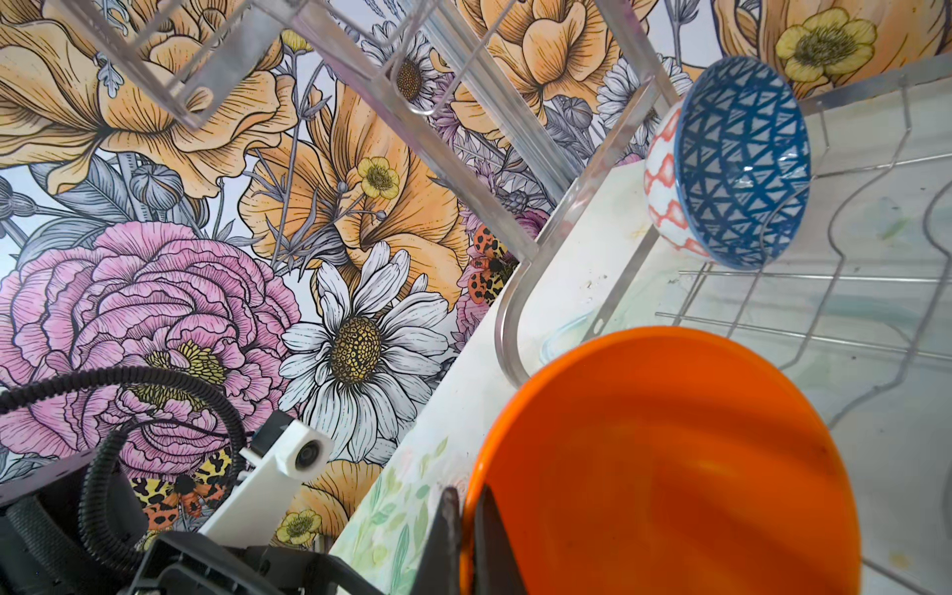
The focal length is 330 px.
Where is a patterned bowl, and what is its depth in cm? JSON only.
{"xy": [729, 153], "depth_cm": 24.1}
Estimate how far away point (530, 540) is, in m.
0.109
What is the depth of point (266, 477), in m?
0.223
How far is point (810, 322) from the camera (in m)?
0.218
